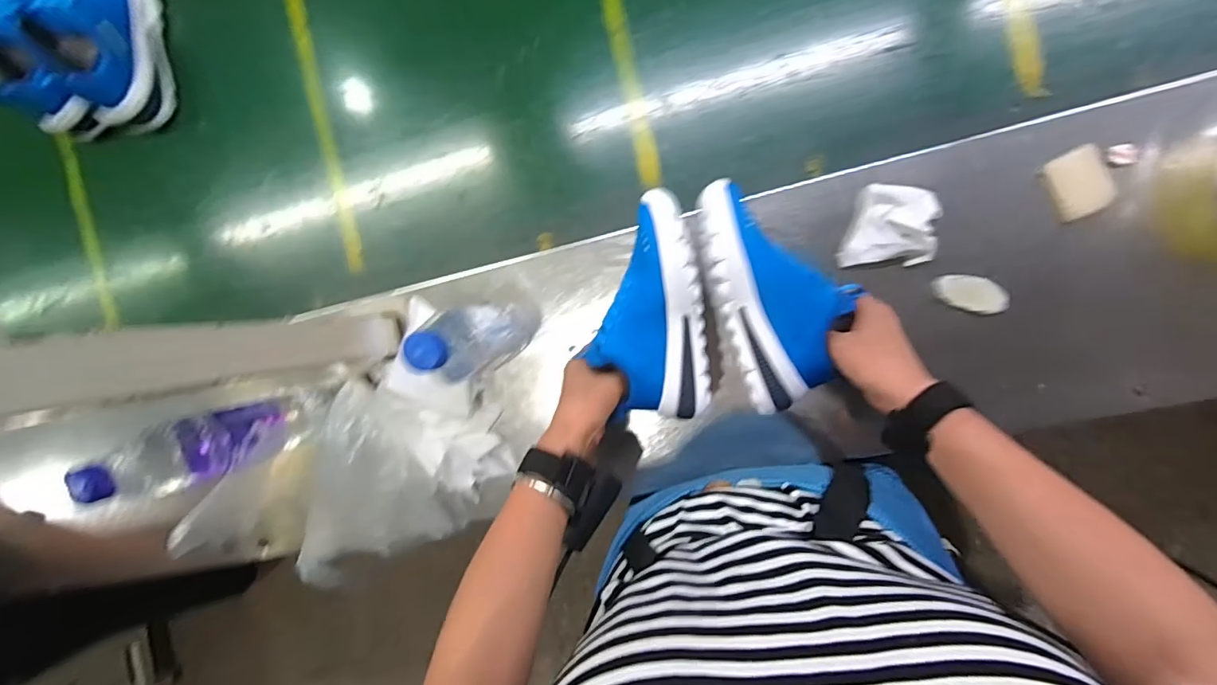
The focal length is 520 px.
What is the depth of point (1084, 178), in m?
0.444
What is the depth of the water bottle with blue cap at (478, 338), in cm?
47.4
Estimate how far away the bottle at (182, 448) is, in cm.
49.1
